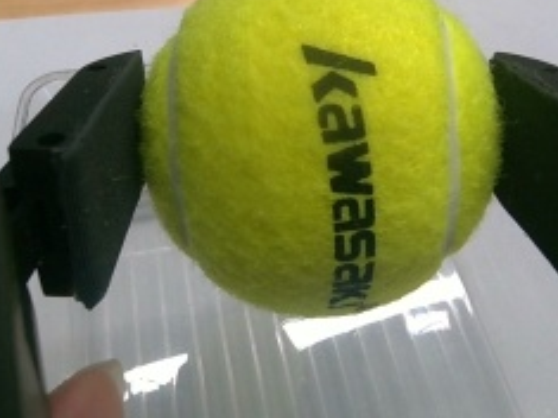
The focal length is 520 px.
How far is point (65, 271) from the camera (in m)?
0.077
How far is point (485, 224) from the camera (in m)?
0.229
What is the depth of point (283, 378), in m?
0.181
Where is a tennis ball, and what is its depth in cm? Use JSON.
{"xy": [319, 122], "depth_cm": 6.3}
